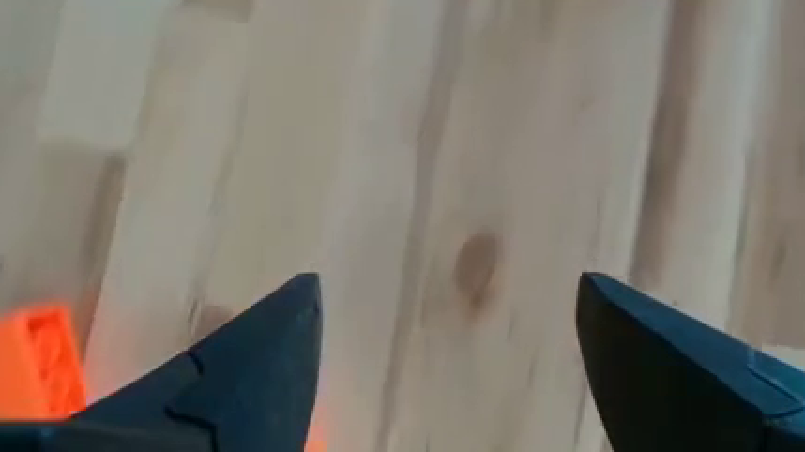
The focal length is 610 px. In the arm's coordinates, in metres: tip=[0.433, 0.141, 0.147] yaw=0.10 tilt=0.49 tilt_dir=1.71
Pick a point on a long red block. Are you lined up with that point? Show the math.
Long red block: at (25, 349)
Spot straight below the gripper: (427, 283)
Offset right in the image ~ -0.151 m
Offset up in the image ~ -0.025 m
Image right, in the arm's axes = (cos(yaw), sin(yaw)) = (cos(0.10), sin(0.10)) = (0.995, 0.100)
Image up, in the arm's axes = (-sin(yaw), cos(yaw)) = (-0.100, 0.995)
Move = offset right * image right + offset up * image up = -0.151 * (0.995, 0.100) + (-0.025) * (-0.100, 0.995) = (-0.148, -0.040) m
Goal = tip + move = (0.433, 0.141) + (-0.148, -0.040) = (0.285, 0.101) m
Length of the move = sqrt((-0.148)**2 + (-0.040)**2) = 0.153 m
Lined up (within 0.02 m)? 0.153 >= 0.02, so no
